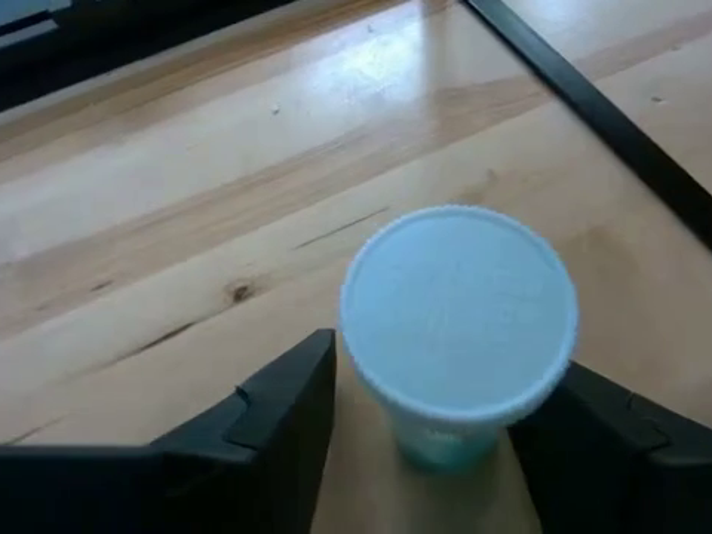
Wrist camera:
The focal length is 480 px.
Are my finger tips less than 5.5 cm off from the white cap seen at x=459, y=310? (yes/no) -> yes
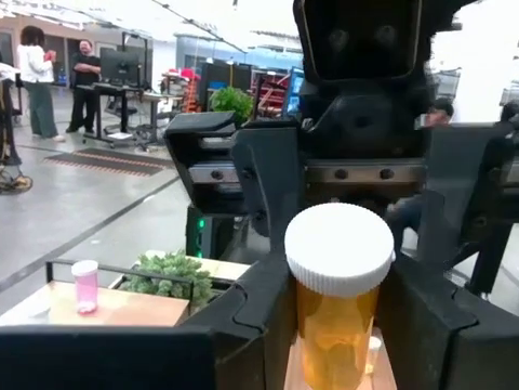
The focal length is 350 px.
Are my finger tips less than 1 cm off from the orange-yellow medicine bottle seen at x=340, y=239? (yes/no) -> no
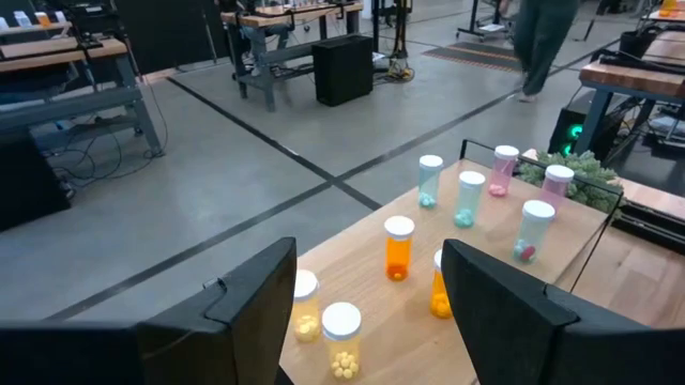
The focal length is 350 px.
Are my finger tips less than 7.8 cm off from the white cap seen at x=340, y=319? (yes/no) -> no
